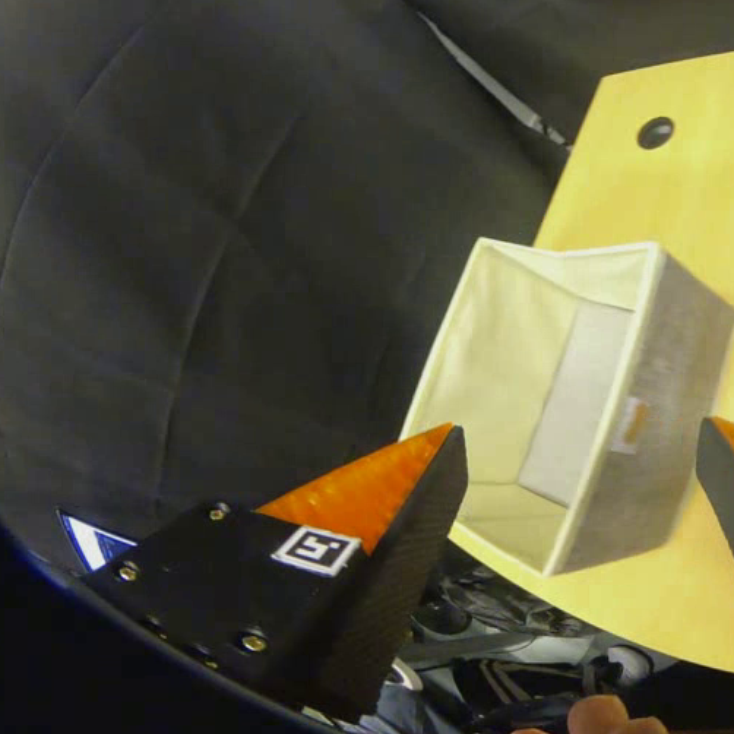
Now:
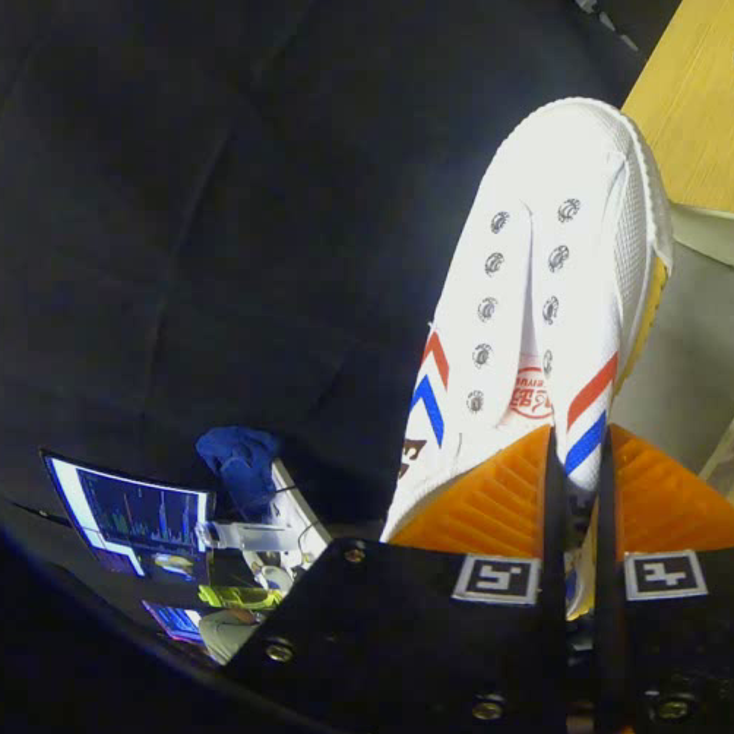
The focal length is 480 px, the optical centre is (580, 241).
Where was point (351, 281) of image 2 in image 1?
[342, 384]
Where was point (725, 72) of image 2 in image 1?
[630, 154]
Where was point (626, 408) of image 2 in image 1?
hidden
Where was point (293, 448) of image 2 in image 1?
hidden
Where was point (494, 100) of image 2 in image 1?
[457, 216]
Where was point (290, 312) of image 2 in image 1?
[288, 413]
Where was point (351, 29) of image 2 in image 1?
[321, 156]
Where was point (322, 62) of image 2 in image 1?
[299, 185]
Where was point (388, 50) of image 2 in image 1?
[355, 173]
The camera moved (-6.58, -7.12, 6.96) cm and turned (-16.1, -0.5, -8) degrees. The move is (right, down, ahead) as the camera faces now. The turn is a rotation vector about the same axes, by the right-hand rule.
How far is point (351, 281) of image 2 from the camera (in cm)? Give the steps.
Match in image 1: (342, 384)
Lens distortion: too large to triangulate
Estimated depth: about 83.4 cm
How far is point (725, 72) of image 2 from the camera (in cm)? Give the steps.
Match in image 1: (630, 154)
Lens distortion: too large to triangulate
Estimated depth: about 51.8 cm
